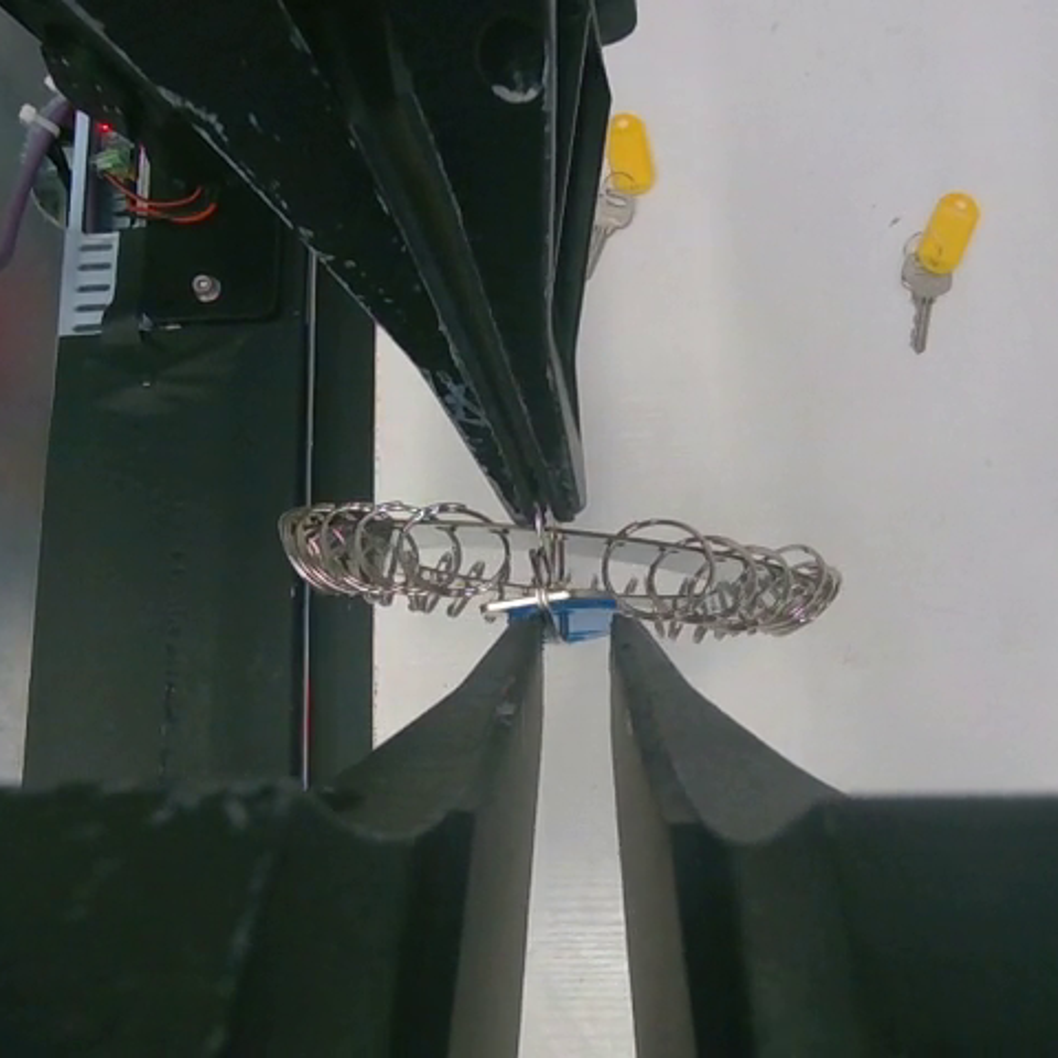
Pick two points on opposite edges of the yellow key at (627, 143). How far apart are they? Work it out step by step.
Actual size ≈ 4.4 cm
Endpoints: (622, 113), (636, 196)
Apparent size = √((636 - 622)² + (196 - 113)²) = 84 px
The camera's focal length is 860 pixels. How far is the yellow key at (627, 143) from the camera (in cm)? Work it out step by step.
Depth = focal length · actual size / apparent size = 860 · 4.4 / 84 = 45.0 cm
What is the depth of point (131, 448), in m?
0.427
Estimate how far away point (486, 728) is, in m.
0.096
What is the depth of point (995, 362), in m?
0.432
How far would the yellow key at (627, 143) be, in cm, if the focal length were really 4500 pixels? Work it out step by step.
Depth = focal length · actual size / apparent size = 4500 · 4.4 / 84 = 235.7 cm
